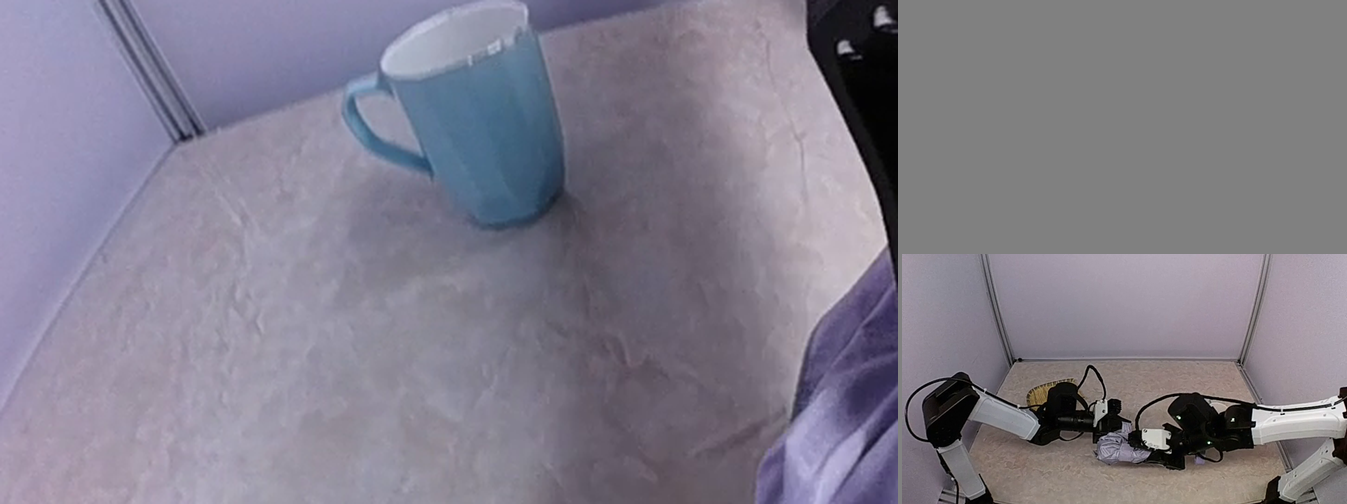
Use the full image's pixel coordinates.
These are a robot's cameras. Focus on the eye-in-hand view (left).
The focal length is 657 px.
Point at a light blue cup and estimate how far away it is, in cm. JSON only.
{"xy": [468, 112], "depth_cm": 31.6}
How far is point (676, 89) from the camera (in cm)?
43.8
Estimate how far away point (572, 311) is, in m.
0.32
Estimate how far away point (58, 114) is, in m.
0.55
